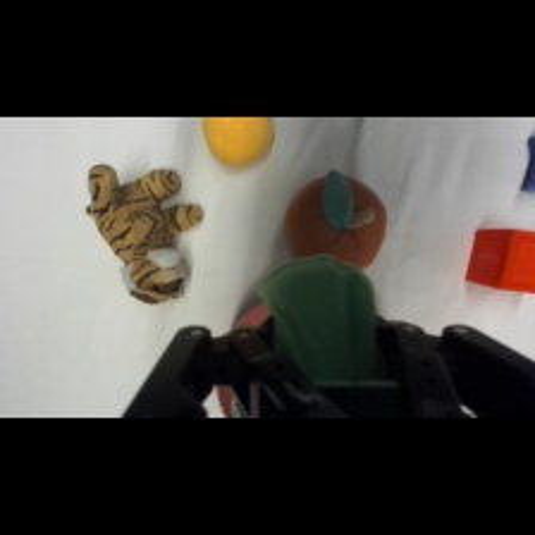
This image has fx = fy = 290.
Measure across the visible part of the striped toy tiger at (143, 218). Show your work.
True size ≈ 12.8 cm
Edges: (139, 299), (146, 175)
Size in pixels = sqrt((146 - 139)^2 + (299 - 175)^2) = 124 px
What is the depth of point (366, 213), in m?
0.238
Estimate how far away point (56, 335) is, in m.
0.348
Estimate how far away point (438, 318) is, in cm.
32.3
